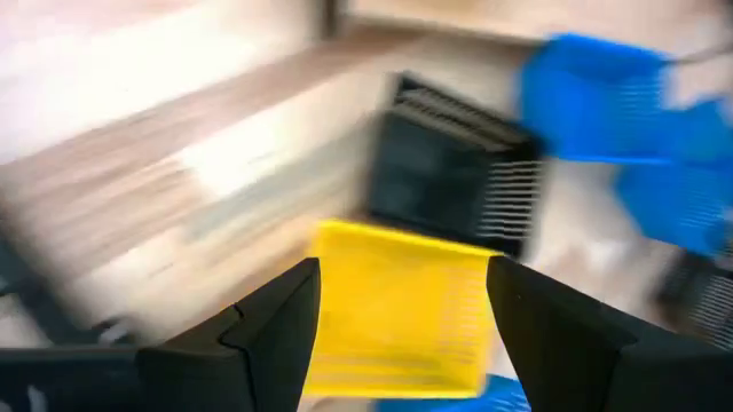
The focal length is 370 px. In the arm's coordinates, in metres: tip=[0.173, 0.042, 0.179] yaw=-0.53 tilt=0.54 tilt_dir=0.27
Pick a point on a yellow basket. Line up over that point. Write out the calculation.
Yellow basket: pixel (406, 319)
Going straight down, the gripper lands at: (287, 240)
Error right in the picture ≈ 0.099 m
Error up in the picture ≈ -0.070 m
Picture right, in the arm's axes = (cos(yaw), sin(yaw)) = (cos(-0.53), sin(-0.53)) = (0.863, -0.506)
Picture up, in the arm's axes = (-sin(yaw), cos(yaw)) = (0.506, 0.863)
Move = error right · picture right + error up · picture up = 0.099 · (0.863, -0.506) + (-0.070) · (0.506, 0.863) = (0.050, -0.111) m
Target = tip + move = (0.173, 0.042) + (0.050, -0.111) = (0.223, -0.069) m
Distance to move = √(0.050² + (-0.111)²) = 0.122 m
Already lined up (within 0.02 m)? 0.122 ≥ 0.02, so no
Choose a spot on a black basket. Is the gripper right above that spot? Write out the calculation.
Black basket: pixel (456, 175)
Going straight down, the gripper lands at: (287, 240)
Error right in the picture ≈ 0.158 m
Error up in the picture ≈ 0.058 m
Picture right, in the arm's axes = (cos(yaw), sin(yaw)) = (cos(-0.53), sin(-0.53)) = (0.863, -0.506)
Picture up, in the arm's axes = (-sin(yaw), cos(yaw)) = (0.506, 0.863)
Move = error right · picture right + error up · picture up = 0.158 · (0.863, -0.506) + 0.058 · (0.506, 0.863) = (0.166, -0.030) m
Target = tip + move = (0.173, 0.042) + (0.166, -0.030) = (0.339, 0.012) m
Distance to move = √(0.166² + (-0.030)²) = 0.169 m
Lined up (within 0.02 m)? 0.169 ≥ 0.02, so no
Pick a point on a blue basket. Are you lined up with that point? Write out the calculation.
Blue basket: pixel (591, 97)
Going straight down, the gripper lands at: (287, 240)
Error right in the picture ≈ 0.342 m
Error up in the picture ≈ 0.155 m
Picture right, in the arm's axes = (cos(yaw), sin(yaw)) = (cos(-0.53), sin(-0.53)) = (0.863, -0.506)
Picture up, in the arm's axes = (-sin(yaw), cos(yaw)) = (0.506, 0.863)
Move = error right · picture right + error up · picture up = 0.342 · (0.863, -0.506) + 0.155 · (0.506, 0.863) = (0.374, -0.039) m
Target = tip + move = (0.173, 0.042) + (0.374, -0.039) = (0.547, 0.003) m
Distance to move = √(0.374² + (-0.039)²) = 0.376 m
Lined up (within 0.02 m)? 0.376 ≥ 0.02, so no
